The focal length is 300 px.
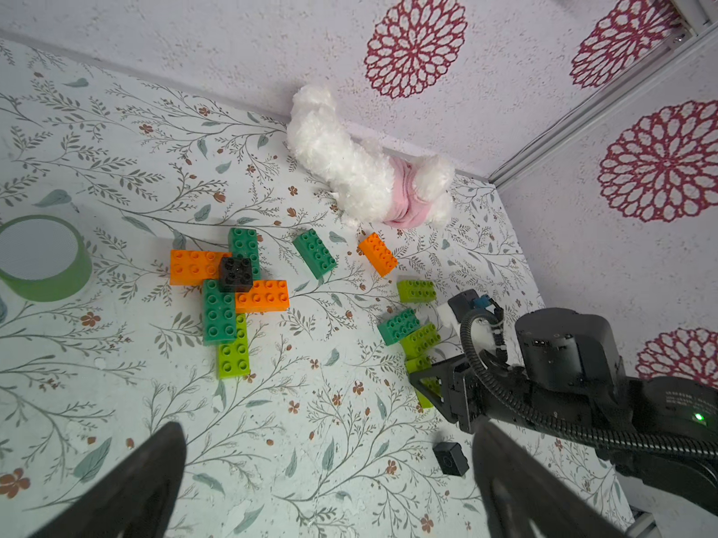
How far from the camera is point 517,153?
2.638 feet

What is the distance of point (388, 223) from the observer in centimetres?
53.6

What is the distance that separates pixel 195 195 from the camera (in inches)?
15.13

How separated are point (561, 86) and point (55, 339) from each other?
0.895m

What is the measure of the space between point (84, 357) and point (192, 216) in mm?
183

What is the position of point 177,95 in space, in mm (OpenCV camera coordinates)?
(-275, -246, 431)

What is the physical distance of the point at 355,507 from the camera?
343 mm

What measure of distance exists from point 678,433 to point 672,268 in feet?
1.745

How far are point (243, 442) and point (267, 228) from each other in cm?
25.3

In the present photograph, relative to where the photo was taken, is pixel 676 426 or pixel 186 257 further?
pixel 186 257

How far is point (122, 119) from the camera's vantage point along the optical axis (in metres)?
0.370

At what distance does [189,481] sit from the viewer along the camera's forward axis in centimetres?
27.2

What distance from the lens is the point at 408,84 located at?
57.0cm

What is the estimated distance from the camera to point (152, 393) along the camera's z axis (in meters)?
0.282

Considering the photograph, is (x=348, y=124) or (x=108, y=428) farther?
(x=348, y=124)

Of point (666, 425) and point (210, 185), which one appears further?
point (210, 185)

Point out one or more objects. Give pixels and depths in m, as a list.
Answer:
- half-built pinwheel (230, 288): 0.316 m

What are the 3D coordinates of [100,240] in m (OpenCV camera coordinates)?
(-0.283, -0.030, 0.307)
